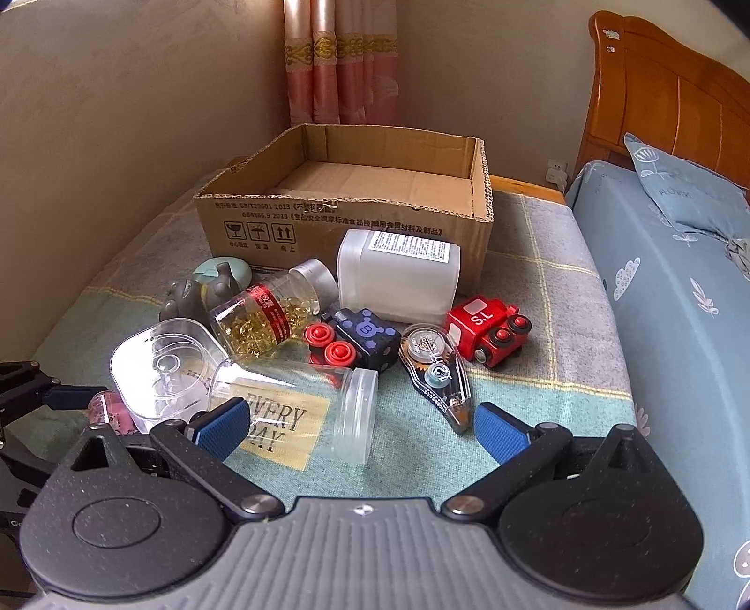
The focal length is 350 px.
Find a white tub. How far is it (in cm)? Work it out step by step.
Location: (399, 277)
Endpoints: (337, 267), (456, 288)
Size in pixels = √((456 - 337)² + (288 - 267)²) = 121 px
Actual size ≈ 8.3 cm
Depth = focal length · actual size / size in pixels = 350 · 8.3 / 121 = 24.0 cm
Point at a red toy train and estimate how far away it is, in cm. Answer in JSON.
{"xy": [487, 328], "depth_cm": 23.0}
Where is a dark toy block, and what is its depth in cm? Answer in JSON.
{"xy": [361, 338], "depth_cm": 22.5}
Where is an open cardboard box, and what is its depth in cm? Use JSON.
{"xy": [356, 206], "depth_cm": 24.9}
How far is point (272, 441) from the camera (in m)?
0.206
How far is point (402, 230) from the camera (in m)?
0.254
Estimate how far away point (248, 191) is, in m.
0.354
